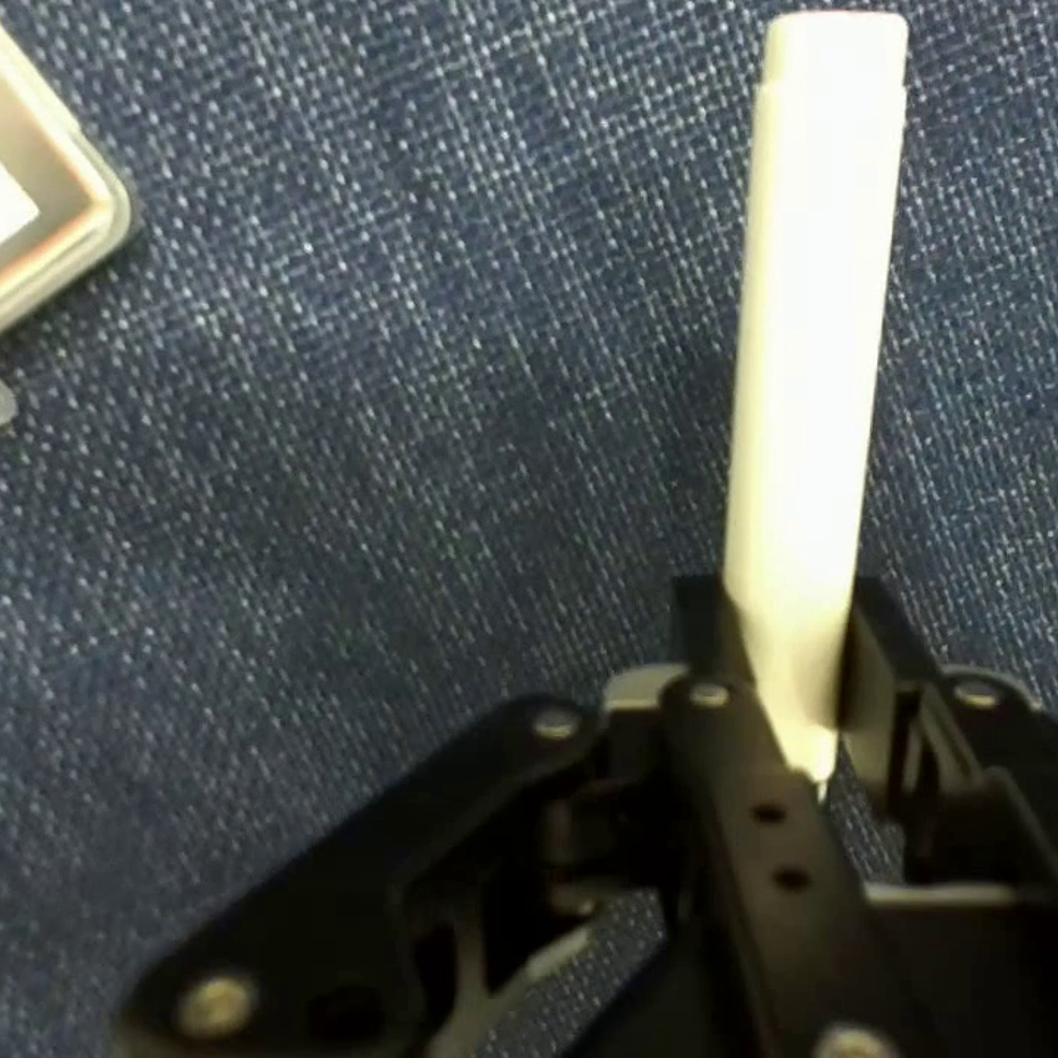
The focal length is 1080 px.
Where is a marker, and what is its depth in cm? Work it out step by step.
Pixel: (820, 337)
Opposite edges: (733, 392), (873, 407)
Span in the image = sqrt((873 - 733)**2 + (407 - 392)**2) = 141 px
Real span ~ 1.9 cm
Depth = focal length * real span / span in the image = 1080 * 1.9 / 141 = 14.6 cm
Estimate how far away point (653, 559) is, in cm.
23.4
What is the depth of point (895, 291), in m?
0.225
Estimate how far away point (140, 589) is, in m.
0.227
